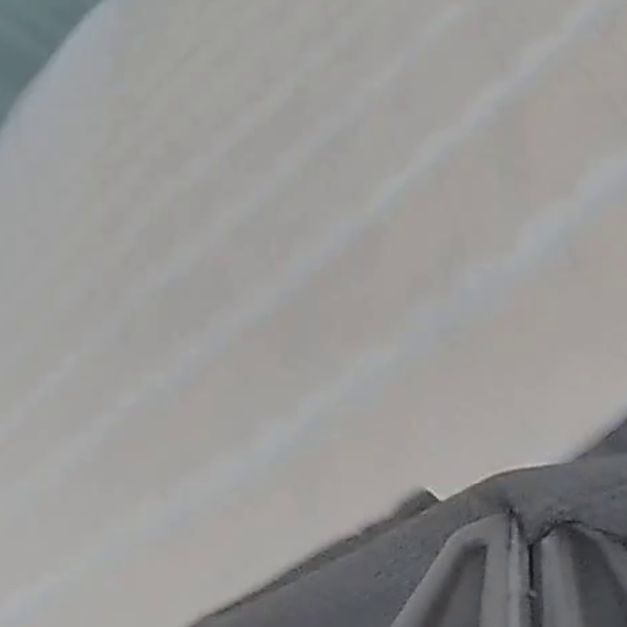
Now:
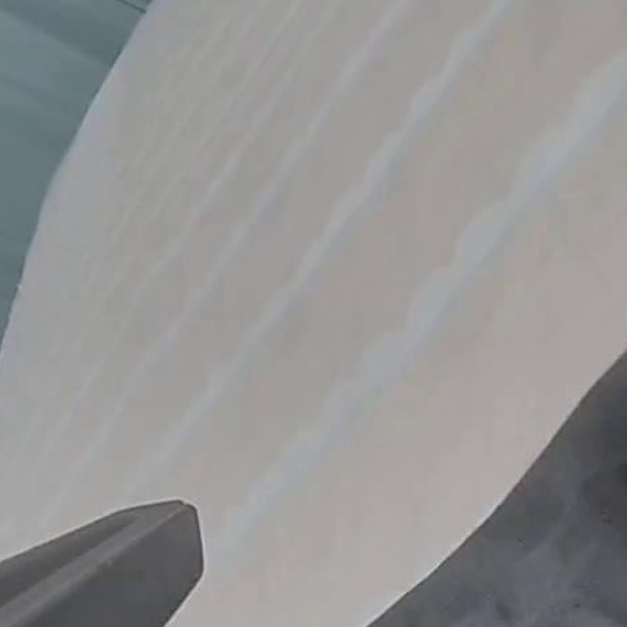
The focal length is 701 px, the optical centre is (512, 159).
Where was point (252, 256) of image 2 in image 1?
[311, 182]
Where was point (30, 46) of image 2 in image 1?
out of view
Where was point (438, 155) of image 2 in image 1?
[556, 101]
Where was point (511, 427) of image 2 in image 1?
out of view
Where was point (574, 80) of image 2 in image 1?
out of view
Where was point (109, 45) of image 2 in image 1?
out of view
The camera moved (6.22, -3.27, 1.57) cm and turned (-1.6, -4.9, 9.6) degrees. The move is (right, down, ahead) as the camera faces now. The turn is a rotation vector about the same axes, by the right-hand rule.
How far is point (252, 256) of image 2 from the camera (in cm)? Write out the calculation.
Same point in image 1: (311, 182)
Lens distortion: too large to triangulate
Estimated depth ≈ 34.3 cm
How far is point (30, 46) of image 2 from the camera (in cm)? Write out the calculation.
Same point in image 1: out of view, so can't triangulate
Estimated depth ≈ 147.3 cm
